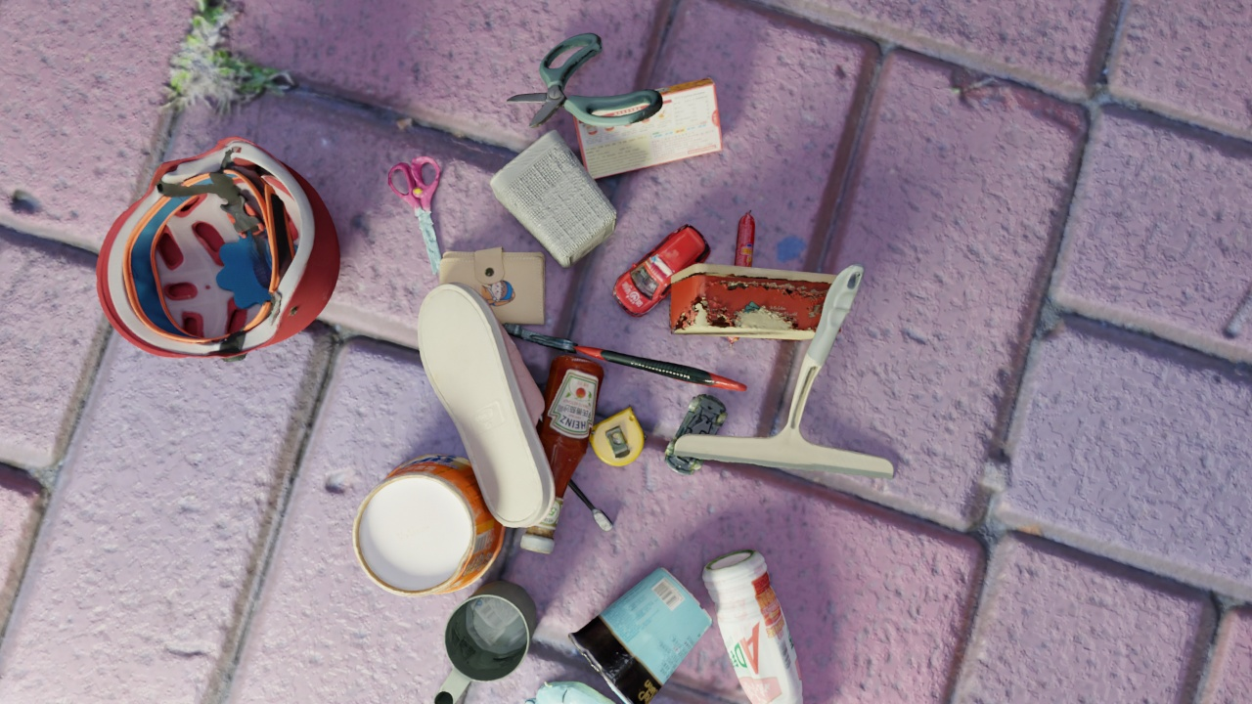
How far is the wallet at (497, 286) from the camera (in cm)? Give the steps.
Endpoints: (439, 280), (544, 280)
True size ~ 11.6 cm
Size in the image = 544 - 439 = 105 px
Focal length ~ 900 px
Distance from the camera = focal length * true size / size in the image = 900 * 11.6 / 105 = 99.4 cm
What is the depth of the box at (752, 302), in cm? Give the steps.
Endpoints: (670, 297), (823, 306)
True size ~ 16.0 cm
Size in the image = sqrt((823 - 670)**2 + (306 - 297)**2) = 153 px
Distance from the camera = focal length * true size / size in the image = 900 * 16.0 / 153 = 94.1 cm
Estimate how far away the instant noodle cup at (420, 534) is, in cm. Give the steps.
Endpoints: (352, 529), (505, 529)
True size ~ 15.6 cm
Size in the image = 505 - 352 = 153 px
Distance from the camera = focal length * true size / size in the image = 900 * 15.6 / 153 = 91.8 cm
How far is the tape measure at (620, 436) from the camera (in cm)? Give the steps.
Endpoints: (593, 452), (641, 426)
True size ~ 5.8 cm
Size in the image = sqrt((641 - 593)**2 + (452 - 426)**2) = 55 px
Distance from the camera = focal length * true size / size in the image = 900 * 5.8 / 55 = 94.9 cm
